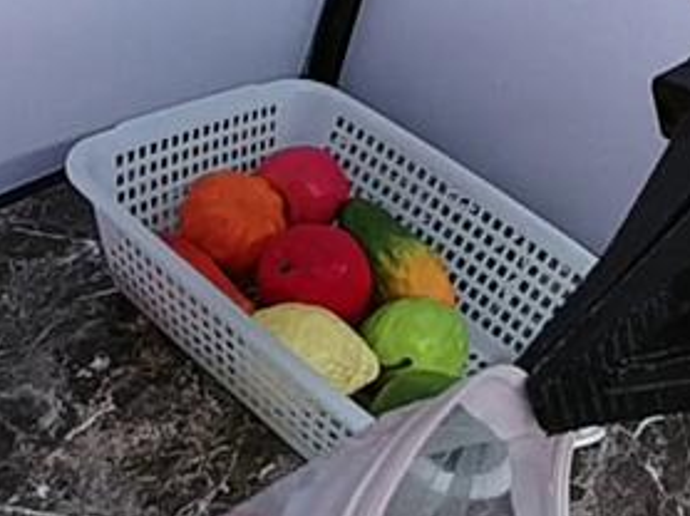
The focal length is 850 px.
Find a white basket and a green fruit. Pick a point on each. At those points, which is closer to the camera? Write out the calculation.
White basket: pixel (512, 266), depth ≈ 62.3 cm
Green fruit: pixel (413, 331), depth ≈ 54.4 cm
Depths: 54.4 < 62.3
Closer: green fruit
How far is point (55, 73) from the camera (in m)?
0.660
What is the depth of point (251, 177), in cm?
62.9
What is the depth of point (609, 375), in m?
0.175
